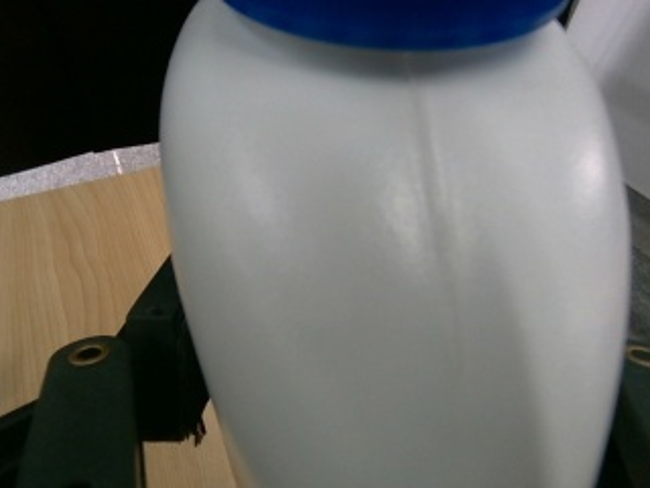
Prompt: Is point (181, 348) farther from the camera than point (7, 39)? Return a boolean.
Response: False

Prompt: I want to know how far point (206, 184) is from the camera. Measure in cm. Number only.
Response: 6.3

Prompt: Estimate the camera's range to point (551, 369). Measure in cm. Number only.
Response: 5.9

